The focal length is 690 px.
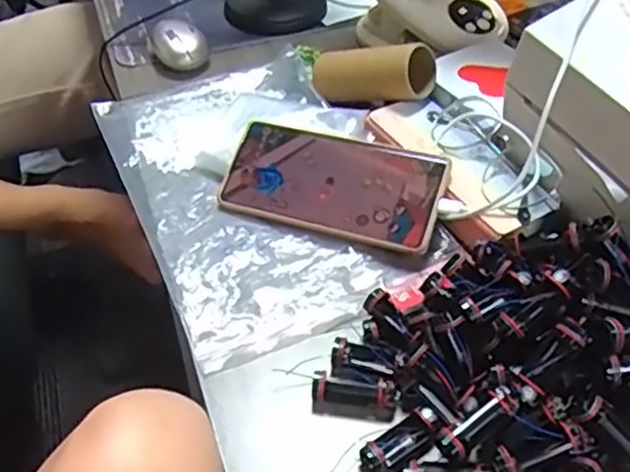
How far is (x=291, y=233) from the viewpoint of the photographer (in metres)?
0.508

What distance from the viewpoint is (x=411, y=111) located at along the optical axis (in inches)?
21.99

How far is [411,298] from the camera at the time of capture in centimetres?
45.9

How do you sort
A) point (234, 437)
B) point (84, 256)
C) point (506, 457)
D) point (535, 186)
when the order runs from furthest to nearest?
point (84, 256) → point (535, 186) → point (234, 437) → point (506, 457)

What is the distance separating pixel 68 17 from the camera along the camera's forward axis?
103.1 centimetres

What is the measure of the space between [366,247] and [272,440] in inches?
6.11

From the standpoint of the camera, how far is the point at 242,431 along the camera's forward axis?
0.405 metres

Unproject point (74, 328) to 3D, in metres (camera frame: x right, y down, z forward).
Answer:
(-0.458, 0.176, 1.315)

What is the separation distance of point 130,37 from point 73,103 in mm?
366

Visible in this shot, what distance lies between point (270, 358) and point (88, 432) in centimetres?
12.2

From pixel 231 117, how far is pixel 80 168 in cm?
125.8

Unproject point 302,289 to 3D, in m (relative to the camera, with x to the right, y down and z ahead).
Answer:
(-0.009, 0.037, 0.471)

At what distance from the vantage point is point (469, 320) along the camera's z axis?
0.409 metres

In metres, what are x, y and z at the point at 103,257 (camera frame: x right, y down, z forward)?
(-0.409, 0.041, 1.332)

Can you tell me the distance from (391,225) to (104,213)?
46.7 centimetres

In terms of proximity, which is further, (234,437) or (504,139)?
(504,139)

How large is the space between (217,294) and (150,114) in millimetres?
213

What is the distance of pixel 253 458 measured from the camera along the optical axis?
0.394 meters

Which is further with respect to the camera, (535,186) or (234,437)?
(535,186)

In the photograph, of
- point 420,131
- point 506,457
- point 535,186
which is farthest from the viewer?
point 420,131

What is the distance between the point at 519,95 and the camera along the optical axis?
492 mm

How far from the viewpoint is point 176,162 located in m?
0.565
